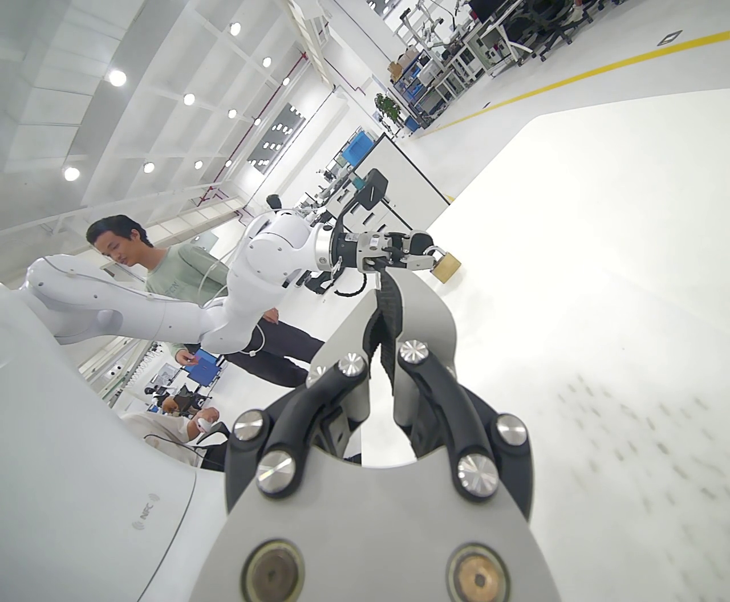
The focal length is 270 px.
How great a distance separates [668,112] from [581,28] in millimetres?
4029

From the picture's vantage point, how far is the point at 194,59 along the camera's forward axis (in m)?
3.338

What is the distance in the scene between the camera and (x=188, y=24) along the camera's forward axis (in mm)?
2900

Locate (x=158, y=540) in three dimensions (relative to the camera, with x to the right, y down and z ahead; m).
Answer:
(-0.232, 0.273, 0.257)

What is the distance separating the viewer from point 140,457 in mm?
311

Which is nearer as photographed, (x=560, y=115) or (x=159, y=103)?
(x=560, y=115)

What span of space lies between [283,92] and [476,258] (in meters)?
6.625

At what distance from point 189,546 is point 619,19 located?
4.000 meters

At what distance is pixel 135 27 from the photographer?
7.900ft

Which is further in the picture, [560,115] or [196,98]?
[196,98]

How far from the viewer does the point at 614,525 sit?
0.453 ft

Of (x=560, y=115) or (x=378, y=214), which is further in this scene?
(x=378, y=214)

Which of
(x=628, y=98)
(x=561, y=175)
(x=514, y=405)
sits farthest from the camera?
(x=628, y=98)

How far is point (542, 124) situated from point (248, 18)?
516.0 centimetres

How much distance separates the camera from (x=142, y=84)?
2.967 metres

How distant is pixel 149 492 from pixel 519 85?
4.281 metres

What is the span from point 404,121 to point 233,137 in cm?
349.1

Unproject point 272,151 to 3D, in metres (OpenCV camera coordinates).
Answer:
(-2.071, -2.798, 5.518)

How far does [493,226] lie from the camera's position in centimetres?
44.6

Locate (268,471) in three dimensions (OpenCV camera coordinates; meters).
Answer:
(-0.022, 0.040, 0.056)

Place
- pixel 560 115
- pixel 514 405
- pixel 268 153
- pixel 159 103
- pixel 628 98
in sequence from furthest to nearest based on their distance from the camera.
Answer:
pixel 268 153, pixel 159 103, pixel 628 98, pixel 560 115, pixel 514 405

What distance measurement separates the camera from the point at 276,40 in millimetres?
4452

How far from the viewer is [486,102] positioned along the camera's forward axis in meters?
3.582
